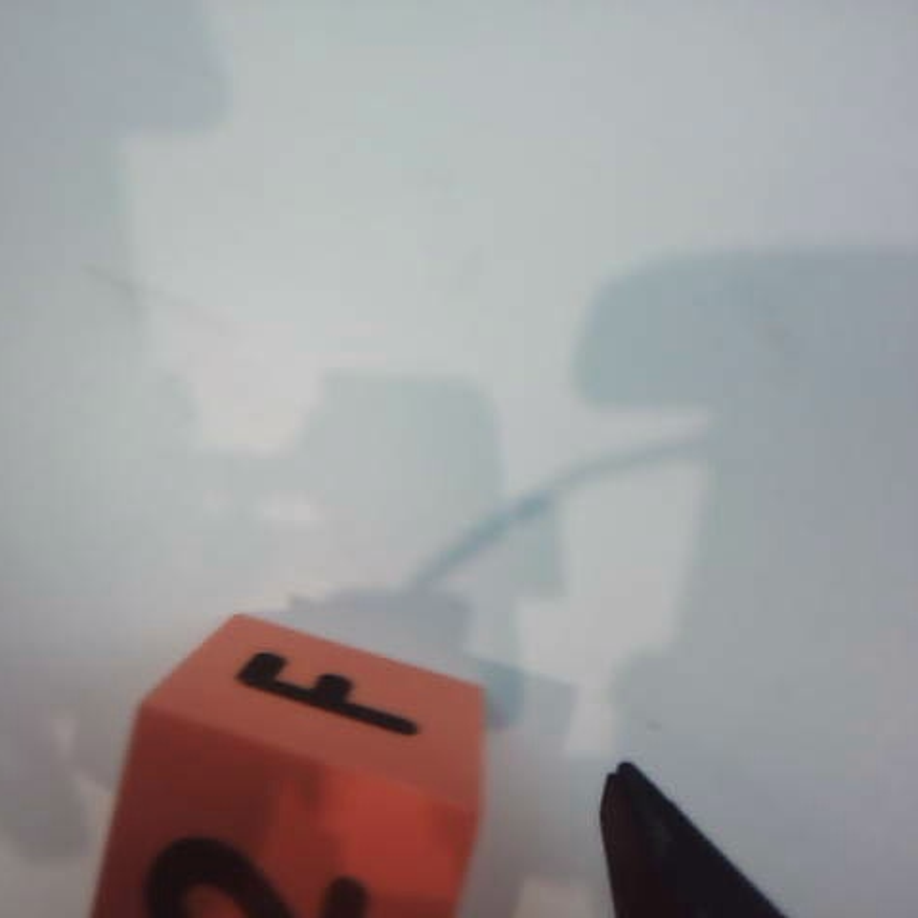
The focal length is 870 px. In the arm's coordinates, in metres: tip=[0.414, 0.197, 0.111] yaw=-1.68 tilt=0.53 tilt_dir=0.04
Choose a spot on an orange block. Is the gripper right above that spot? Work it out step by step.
Orange block: pixel (303, 779)
Going straight down, the gripper lands at: (349, 654)
Offset right in the image ≈ -0.003 m
Offset up in the image ≈ -0.009 m
Image right, in the arm's axes = (cos(yaw), sin(yaw)) = (cos(-1.68), sin(-1.68)) = (-0.109, -0.994)
Image up, in the arm's axes = (-sin(yaw), cos(yaw)) = (0.994, -0.109)
Move = offset right * image right + offset up * image up = -0.003 * (-0.109, -0.994) + (-0.009) * (0.994, -0.109) = (-0.009, 0.004) m
Target = tip + move = (0.414, 0.197) + (-0.009, 0.004) = (0.405, 0.201) m
Distance to move = sqrt((-0.009)^2 + 0.004^2) = 0.010 m
Lined up (within 0.02 m)? 0.010 < 0.02, so yes
